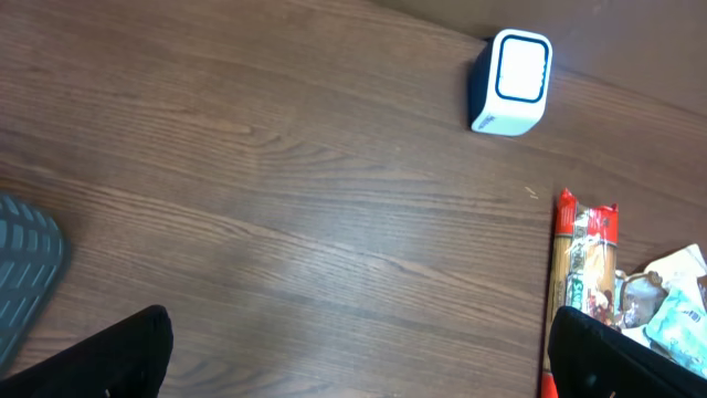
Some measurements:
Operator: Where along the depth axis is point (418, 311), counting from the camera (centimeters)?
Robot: 45.7 centimeters
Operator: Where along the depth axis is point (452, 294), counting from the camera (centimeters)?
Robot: 47.0 centimeters
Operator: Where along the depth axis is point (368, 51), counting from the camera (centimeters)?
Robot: 52.8 centimeters
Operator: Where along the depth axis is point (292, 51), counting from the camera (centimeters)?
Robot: 50.4 centimeters
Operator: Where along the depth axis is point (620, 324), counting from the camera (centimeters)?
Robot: 48.1 centimeters
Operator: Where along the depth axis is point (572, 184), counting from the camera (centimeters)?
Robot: 54.6 centimeters
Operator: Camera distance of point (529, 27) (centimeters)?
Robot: 53.5 centimeters
